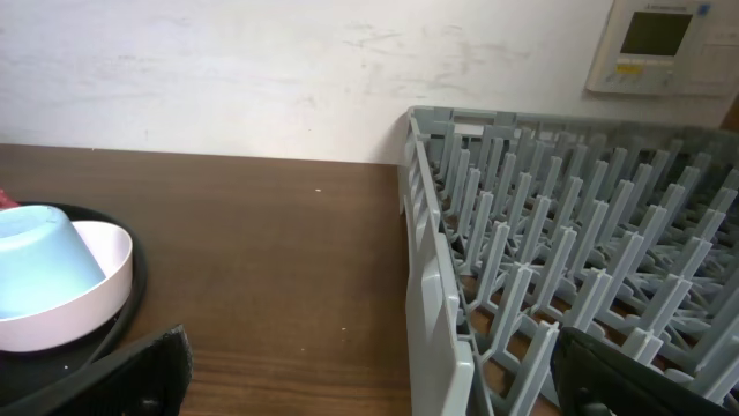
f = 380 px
Which lies at a shorter distance from the camera: the spot at 172,78 or the spot at 523,192?
the spot at 523,192
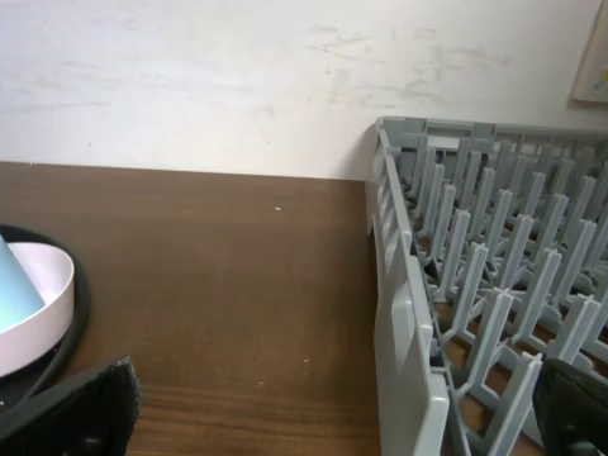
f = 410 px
Which lies at a shorter distance from the camera: the spot at 237,399 or the spot at 151,51?
the spot at 237,399
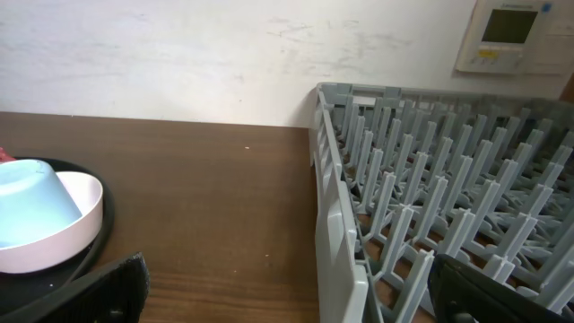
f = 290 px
Which lies at a shorter distance from the camera: the spot at 241,32 or the spot at 171,288?
the spot at 171,288
